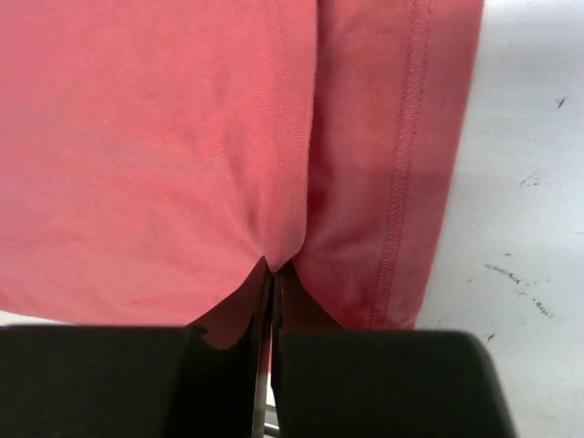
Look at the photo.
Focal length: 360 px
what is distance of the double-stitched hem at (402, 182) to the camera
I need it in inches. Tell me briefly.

I'd say 5.2 inches.

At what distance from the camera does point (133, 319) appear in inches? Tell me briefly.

Roughly 8.8 inches.

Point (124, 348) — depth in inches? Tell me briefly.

Depth: 1.3 inches.

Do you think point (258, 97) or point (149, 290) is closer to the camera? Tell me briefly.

Point (258, 97) is in front.

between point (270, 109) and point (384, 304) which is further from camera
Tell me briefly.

Probably point (384, 304).

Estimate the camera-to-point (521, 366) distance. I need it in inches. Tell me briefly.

Depth: 6.5 inches.

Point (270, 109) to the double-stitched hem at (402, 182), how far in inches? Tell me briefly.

Roughly 2.2 inches in a straight line.

